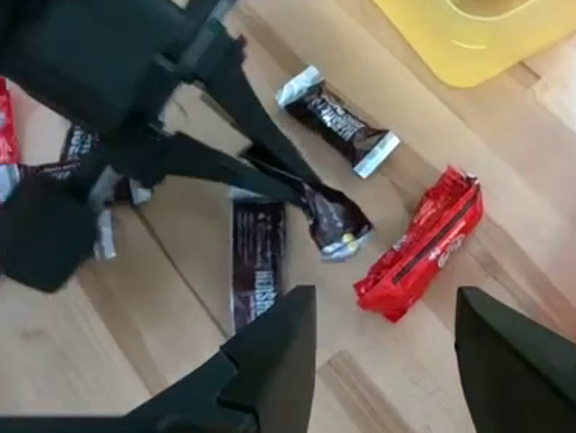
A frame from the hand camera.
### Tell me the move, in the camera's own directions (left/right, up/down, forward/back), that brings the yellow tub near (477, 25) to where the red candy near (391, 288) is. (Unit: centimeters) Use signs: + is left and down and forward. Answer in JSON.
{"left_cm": 4.0, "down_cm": 12.2, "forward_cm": 0.1}

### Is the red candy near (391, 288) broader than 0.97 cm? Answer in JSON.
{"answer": true}

